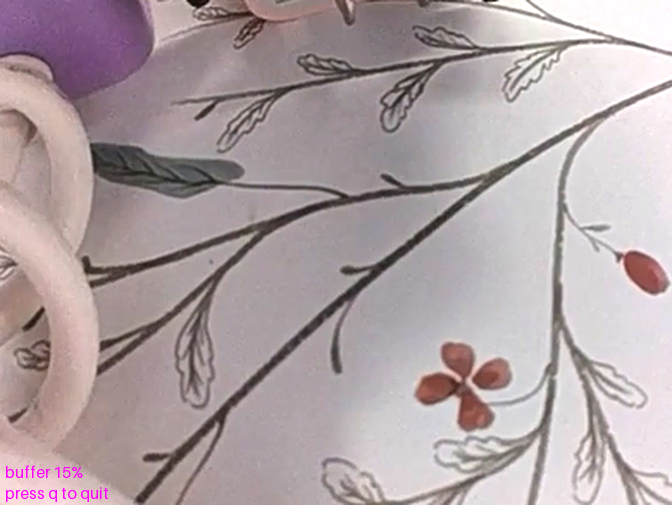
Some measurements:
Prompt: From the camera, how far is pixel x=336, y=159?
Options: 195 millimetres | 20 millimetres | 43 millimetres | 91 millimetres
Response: 91 millimetres

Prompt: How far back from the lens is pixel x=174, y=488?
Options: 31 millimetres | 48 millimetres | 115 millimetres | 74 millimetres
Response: 74 millimetres

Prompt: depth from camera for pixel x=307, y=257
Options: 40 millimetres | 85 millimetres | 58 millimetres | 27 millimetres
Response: 85 millimetres

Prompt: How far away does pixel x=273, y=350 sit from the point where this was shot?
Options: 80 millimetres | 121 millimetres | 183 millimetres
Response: 80 millimetres

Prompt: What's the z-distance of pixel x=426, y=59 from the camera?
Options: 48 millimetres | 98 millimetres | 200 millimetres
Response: 98 millimetres

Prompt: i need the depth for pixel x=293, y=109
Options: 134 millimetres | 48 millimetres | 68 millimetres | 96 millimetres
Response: 96 millimetres

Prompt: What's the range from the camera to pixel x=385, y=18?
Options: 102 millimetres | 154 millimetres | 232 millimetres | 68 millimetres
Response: 102 millimetres

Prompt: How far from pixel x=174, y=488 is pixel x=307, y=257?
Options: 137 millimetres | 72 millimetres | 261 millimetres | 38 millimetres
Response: 38 millimetres

